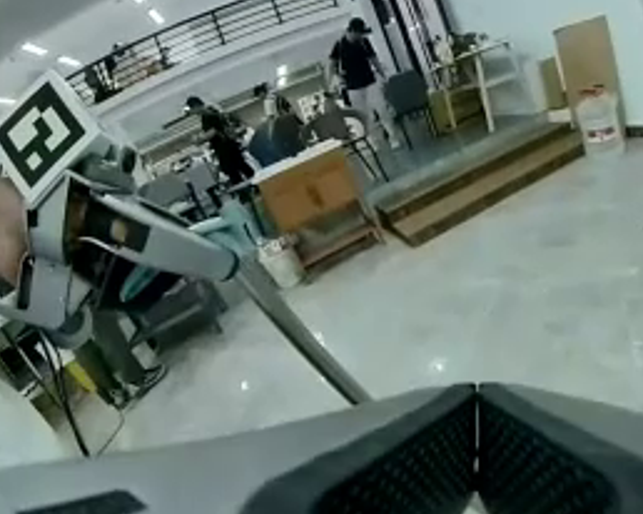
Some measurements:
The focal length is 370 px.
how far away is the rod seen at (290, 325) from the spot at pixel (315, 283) 233 centimetres.
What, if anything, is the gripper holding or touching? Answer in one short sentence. The gripper does not appear to be holding anything.
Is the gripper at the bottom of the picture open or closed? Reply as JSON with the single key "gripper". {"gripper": "closed"}
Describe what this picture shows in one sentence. A tilted view of a large indoor room with a shiny pale floor, where people stand near tables and chairs, a low wooden step leads to a raised area, and a device with a black-and-white square marker is on the left.
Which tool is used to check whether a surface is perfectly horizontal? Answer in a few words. A spirit level
